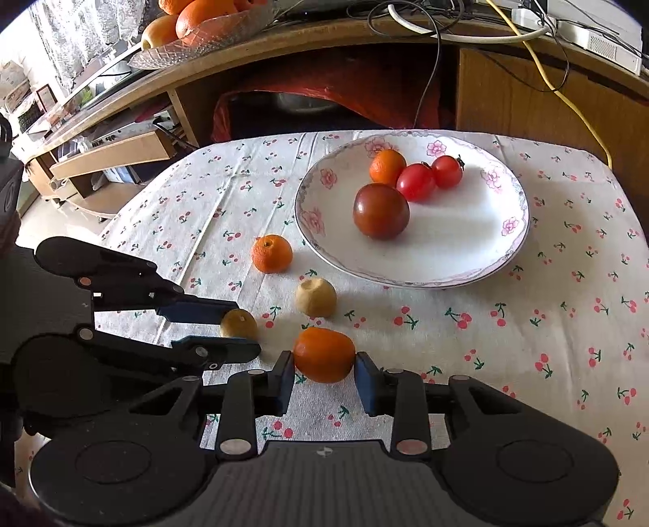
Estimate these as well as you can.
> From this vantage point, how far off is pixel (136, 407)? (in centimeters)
around 6.6cm
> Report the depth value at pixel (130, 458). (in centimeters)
around 4.4cm
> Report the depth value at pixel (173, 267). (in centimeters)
around 25.7cm
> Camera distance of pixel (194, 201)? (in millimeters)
around 312mm
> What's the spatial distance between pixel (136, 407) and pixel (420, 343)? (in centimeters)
around 16.0cm
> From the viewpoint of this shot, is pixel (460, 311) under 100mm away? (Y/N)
N
